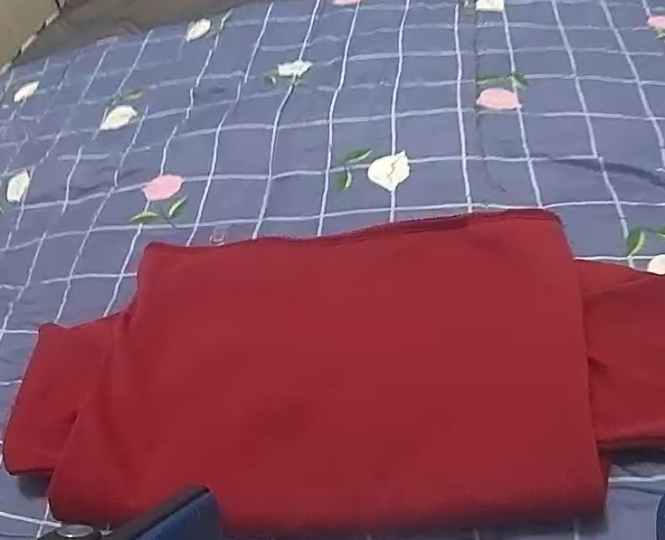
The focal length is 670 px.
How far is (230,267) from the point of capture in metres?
0.602

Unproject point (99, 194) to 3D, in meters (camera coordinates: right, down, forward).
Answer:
(-0.281, -0.094, 0.779)

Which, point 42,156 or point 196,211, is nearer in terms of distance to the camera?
point 196,211

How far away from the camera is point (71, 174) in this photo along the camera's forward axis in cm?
82.3

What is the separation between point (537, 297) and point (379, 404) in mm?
142

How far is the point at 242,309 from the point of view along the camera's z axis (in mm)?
569

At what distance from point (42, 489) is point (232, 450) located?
0.604ft

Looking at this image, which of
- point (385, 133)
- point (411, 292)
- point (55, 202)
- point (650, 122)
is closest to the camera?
point (411, 292)

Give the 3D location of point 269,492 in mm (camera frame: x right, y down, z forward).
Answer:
(-46, 150, 443)

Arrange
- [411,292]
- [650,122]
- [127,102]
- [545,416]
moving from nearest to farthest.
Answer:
[545,416] < [411,292] < [650,122] < [127,102]

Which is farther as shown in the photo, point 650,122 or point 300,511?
point 650,122

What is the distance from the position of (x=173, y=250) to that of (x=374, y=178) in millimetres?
207

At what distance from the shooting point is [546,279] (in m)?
0.494

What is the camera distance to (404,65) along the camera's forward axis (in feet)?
2.571

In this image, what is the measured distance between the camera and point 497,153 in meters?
0.647

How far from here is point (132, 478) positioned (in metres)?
0.476

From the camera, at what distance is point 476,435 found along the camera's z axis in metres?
0.428

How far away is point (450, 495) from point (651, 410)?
14.5 cm

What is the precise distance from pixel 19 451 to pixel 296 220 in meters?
0.336

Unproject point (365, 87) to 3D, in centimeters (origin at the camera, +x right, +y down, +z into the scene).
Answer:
(3.5, -21.2, 76.7)

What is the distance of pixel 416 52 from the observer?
31.39 inches

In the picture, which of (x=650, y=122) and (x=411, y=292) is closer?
(x=411, y=292)

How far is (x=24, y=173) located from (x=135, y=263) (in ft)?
1.018
